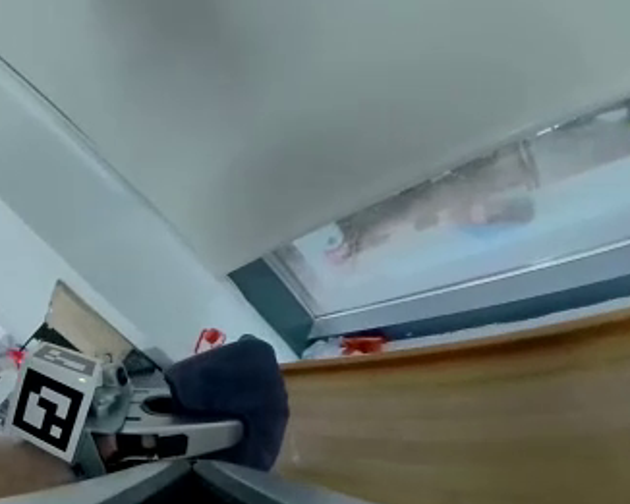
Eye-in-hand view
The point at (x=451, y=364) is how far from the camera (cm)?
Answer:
29.1
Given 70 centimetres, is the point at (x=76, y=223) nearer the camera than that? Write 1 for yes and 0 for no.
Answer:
1
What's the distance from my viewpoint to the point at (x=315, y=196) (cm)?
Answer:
45.8
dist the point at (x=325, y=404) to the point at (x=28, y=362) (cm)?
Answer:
31.2
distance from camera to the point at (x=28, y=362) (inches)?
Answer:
5.1
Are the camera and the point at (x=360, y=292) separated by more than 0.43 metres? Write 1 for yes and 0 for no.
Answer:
1
